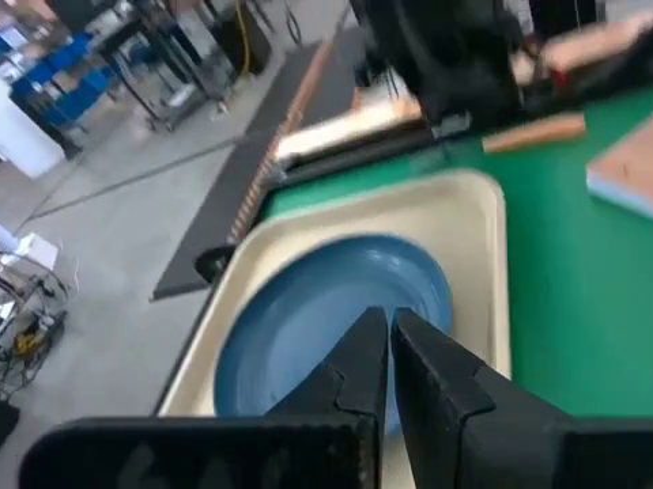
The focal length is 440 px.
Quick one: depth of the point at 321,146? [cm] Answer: Its depth is about 80.2 cm.
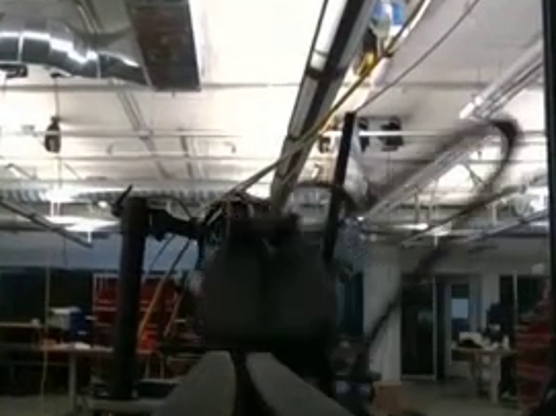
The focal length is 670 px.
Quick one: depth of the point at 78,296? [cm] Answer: Its depth is about 581.0 cm.
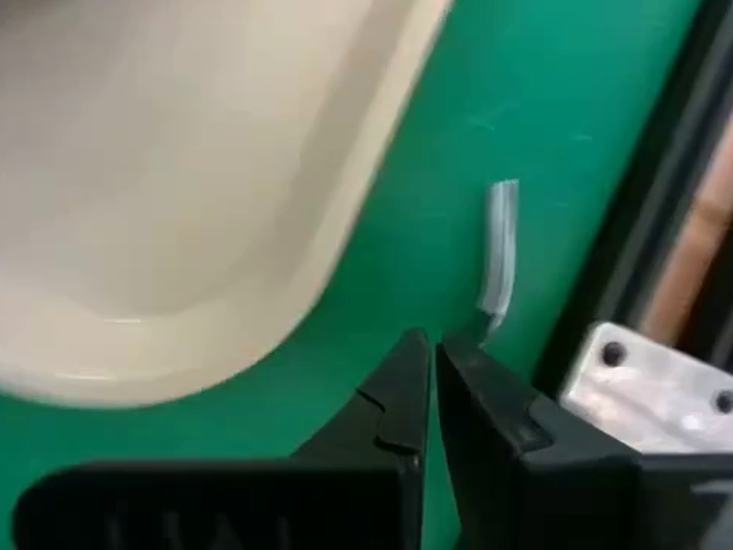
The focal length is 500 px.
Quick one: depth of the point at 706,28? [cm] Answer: Its depth is about 16.9 cm.
